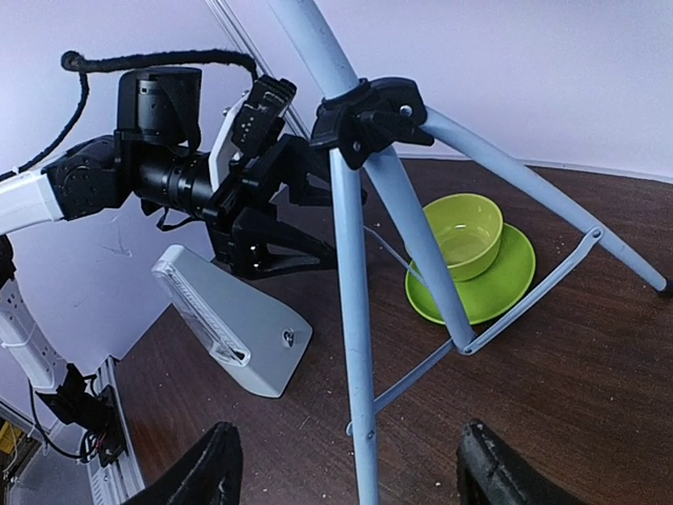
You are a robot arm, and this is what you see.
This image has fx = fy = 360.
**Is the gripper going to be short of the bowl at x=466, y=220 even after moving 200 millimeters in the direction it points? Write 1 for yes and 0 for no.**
1

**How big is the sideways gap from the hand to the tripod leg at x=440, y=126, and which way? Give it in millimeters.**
47 millimeters right.

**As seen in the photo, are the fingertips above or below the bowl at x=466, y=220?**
Below.

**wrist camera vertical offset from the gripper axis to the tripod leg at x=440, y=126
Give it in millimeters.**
77 millimeters up.

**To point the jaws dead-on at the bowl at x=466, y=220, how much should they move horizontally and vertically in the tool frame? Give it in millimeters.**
148 millimeters right, 46 millimeters down.

